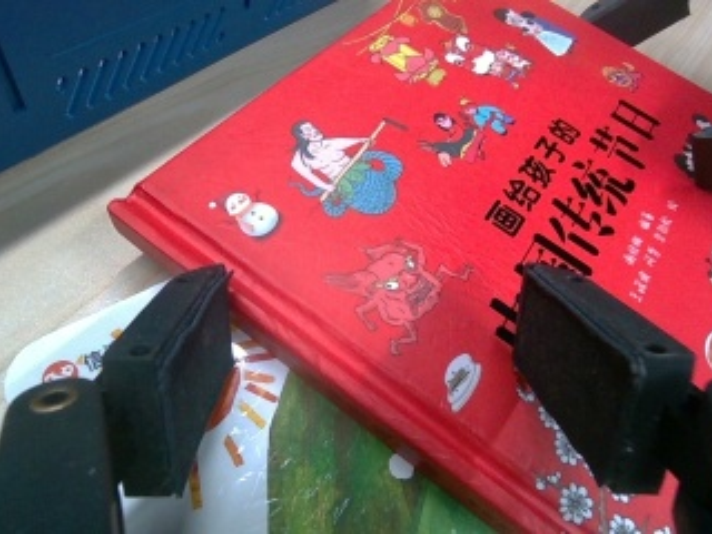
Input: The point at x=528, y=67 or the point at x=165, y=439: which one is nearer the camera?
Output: Pretty sure it's the point at x=165, y=439.
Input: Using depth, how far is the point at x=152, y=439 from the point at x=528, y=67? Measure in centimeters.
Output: The distance is about 15.6 centimeters.
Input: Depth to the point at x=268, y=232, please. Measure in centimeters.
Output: Looks like 9.9 centimeters.
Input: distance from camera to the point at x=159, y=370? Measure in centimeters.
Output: 6.1 centimeters from the camera.
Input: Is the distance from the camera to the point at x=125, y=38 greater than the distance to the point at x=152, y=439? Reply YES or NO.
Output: YES
